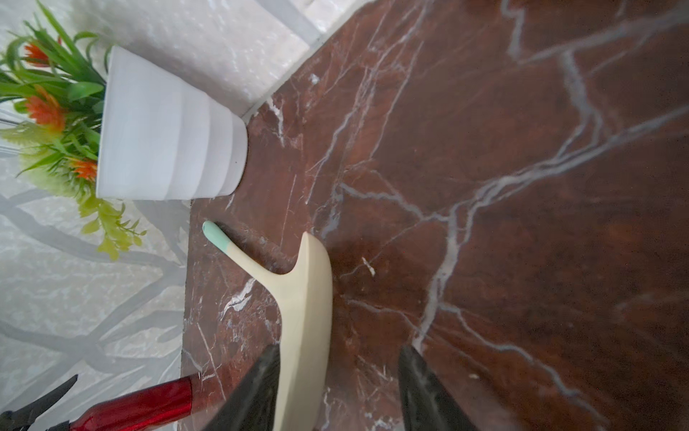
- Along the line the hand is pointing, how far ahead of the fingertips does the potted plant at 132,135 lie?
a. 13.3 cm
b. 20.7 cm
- a. 13.3 cm
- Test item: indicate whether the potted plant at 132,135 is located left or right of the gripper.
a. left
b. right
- a. left
